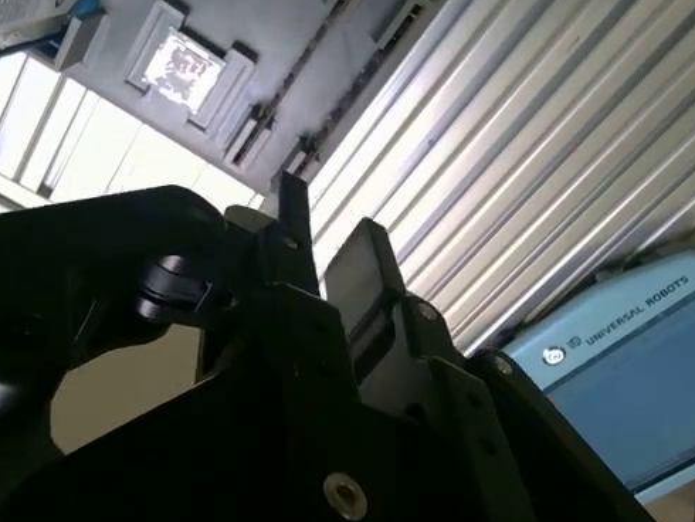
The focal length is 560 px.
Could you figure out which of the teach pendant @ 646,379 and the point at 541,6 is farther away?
the teach pendant @ 646,379
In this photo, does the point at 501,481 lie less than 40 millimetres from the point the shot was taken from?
no
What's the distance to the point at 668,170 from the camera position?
395 millimetres
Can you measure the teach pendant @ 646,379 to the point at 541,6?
291 millimetres
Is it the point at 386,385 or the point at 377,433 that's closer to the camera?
the point at 377,433
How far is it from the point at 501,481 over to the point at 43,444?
59 millimetres
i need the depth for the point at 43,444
66 millimetres
